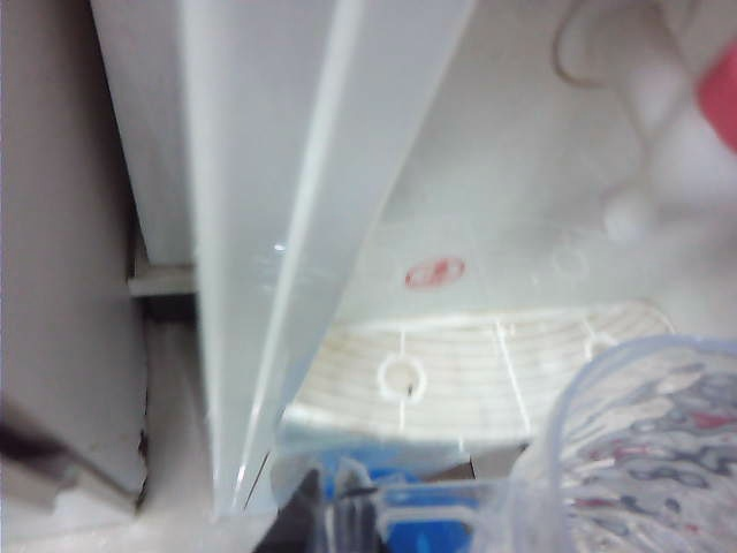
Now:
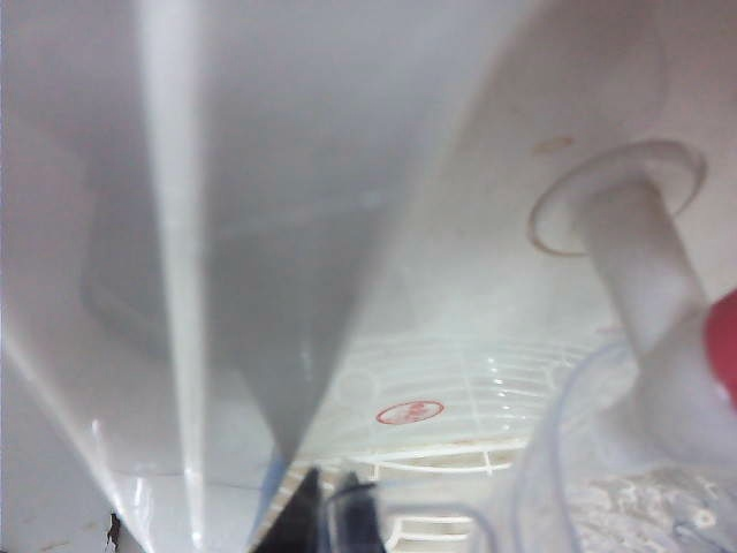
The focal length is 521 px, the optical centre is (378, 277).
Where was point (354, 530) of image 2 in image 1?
on the gripper
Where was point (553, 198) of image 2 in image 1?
[575, 18]
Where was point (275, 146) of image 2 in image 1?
out of view
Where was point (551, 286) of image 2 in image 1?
[567, 121]
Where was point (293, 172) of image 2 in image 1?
out of view
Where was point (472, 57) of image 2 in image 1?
out of view
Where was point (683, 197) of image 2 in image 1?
[684, 18]
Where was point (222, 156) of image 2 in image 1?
out of view
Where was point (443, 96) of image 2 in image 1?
out of view
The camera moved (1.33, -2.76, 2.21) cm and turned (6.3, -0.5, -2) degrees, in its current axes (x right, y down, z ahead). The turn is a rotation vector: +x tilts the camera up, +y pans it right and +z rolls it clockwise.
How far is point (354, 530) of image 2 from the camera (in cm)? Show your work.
In image 1: it moves with the camera, so can't triangulate
Estimated depth: about 8.0 cm
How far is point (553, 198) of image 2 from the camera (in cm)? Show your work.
In image 1: (575, 18)
Lens distortion: small
Without the rotation = (575, 18) rotated by (-6.3, 0.5, 2) degrees = (579, 92)
Disparity in y = 92 - 198 = -106 px
Pixels from centre = 92 - 277 = -185 px
Depth = (focal length * move down - pixels from centre * move ahead) / disparity = (521 * (-2.76) - (-185) * 2.21) / (-106) = (-1437.96 - (-408.85)) / (-106) = -1029.11 / (-106) = 9.7 cm
